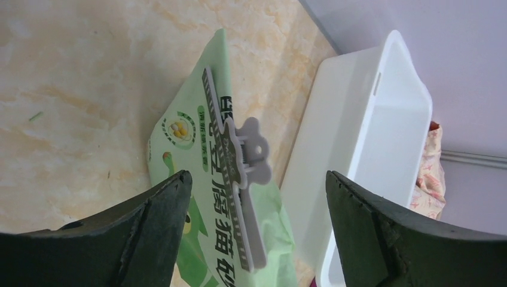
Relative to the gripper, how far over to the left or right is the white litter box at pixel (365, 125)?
Close to 15.6 centimetres to the right.
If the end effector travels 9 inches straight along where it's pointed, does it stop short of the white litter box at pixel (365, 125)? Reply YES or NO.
NO
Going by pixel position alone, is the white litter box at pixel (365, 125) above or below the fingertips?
In the photo, the white litter box at pixel (365, 125) is above the fingertips.
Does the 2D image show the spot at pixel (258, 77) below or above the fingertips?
In the 2D image, the spot at pixel (258, 77) is above the fingertips.
